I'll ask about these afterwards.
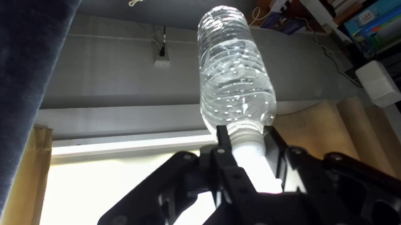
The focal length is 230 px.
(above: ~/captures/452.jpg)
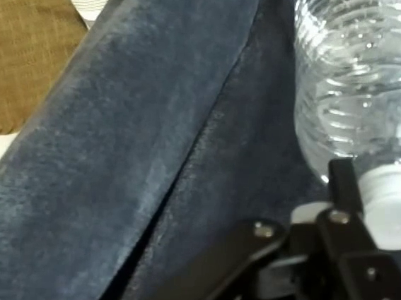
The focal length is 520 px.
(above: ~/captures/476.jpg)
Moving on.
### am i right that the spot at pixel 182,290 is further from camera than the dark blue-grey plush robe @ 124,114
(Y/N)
N

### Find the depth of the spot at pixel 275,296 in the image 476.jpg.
0.119 metres

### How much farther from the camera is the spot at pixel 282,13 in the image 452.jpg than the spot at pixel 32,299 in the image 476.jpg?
1.316 metres

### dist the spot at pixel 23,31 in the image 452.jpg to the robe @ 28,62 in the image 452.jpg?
0.029 metres

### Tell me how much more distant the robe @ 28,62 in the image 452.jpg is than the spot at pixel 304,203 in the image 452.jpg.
0.119 metres

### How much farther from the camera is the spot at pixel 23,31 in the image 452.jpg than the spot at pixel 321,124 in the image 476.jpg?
0.029 metres

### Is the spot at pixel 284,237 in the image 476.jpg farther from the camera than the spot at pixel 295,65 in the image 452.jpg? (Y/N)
N

